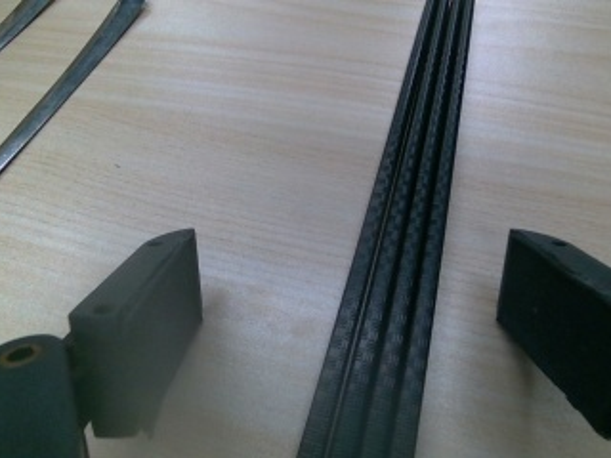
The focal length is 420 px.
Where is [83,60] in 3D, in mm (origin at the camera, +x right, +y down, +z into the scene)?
(-83, -63, 155)

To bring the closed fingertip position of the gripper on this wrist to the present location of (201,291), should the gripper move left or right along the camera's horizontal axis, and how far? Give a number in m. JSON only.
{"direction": "left", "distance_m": 0.037}

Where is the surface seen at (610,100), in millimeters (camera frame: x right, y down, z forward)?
(105, -44, 140)

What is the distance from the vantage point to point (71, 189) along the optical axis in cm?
12.7

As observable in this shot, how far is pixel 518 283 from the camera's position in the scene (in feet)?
0.27

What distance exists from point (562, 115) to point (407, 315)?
0.09 metres

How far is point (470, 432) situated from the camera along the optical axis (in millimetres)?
91

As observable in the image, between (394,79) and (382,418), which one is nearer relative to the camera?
(382,418)

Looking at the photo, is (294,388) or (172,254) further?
(294,388)

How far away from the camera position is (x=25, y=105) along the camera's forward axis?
0.14m

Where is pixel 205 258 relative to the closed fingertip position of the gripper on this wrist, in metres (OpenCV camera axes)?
(-0.038, 0.002, 0.002)

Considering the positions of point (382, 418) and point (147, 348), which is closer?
point (147, 348)

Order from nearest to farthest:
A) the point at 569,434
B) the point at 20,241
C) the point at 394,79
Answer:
the point at 569,434 < the point at 20,241 < the point at 394,79

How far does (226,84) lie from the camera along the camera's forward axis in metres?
0.15

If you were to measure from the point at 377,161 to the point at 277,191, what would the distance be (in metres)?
0.03

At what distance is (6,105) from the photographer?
0.14 meters

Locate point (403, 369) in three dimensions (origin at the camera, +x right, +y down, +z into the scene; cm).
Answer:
(2.3, 3.3, 9.7)

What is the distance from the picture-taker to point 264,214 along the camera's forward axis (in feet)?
0.40

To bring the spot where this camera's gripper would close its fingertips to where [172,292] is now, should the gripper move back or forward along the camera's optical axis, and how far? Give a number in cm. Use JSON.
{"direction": "back", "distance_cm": 3.7}

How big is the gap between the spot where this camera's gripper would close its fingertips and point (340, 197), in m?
0.02

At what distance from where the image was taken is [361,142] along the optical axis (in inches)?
5.23

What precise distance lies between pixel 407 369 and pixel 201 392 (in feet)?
0.16

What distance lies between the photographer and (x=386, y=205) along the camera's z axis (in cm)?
12.0

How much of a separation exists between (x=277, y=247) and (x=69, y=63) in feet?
0.36

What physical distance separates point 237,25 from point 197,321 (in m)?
0.12

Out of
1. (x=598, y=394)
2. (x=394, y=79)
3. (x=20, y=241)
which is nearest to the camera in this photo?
(x=598, y=394)

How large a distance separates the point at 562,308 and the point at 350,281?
0.164 feet
